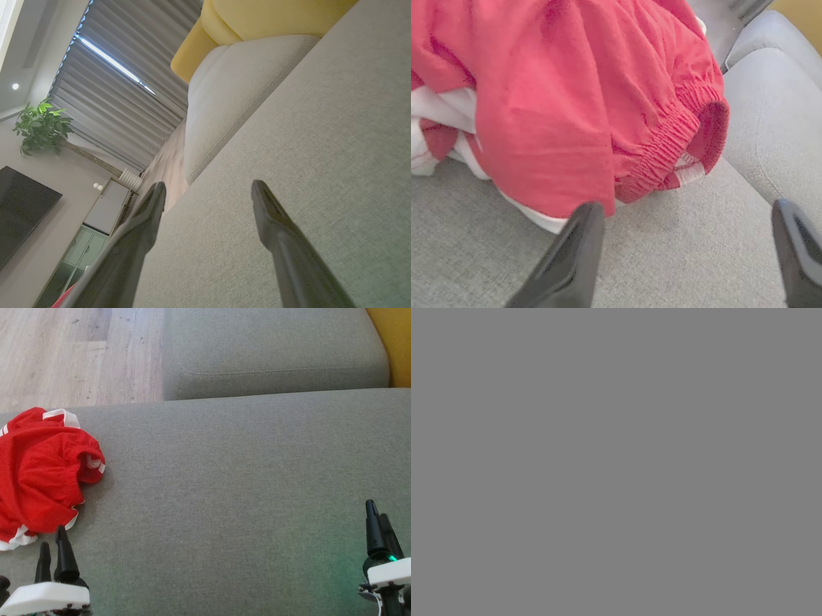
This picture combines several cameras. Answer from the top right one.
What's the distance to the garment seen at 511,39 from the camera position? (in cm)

Somewhere near 17.5 cm.

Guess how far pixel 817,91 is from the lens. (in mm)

Approximately 1352 mm.

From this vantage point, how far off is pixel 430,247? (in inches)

Its depth is about 7.0 in.

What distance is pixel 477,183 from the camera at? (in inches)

I'd say 8.2 in.

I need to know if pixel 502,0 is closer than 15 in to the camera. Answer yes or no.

yes

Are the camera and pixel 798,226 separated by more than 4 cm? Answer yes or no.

yes

